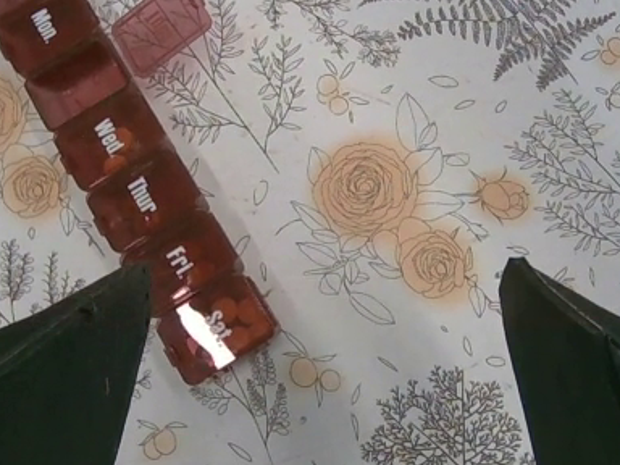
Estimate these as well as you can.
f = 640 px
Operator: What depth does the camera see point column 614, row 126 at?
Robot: Point column 614, row 126 sits about 25.7 cm away.
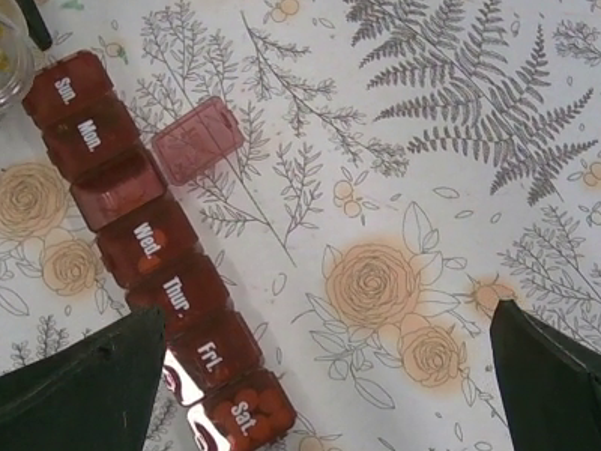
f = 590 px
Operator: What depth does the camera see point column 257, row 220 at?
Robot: Point column 257, row 220 sits about 28.2 cm away.
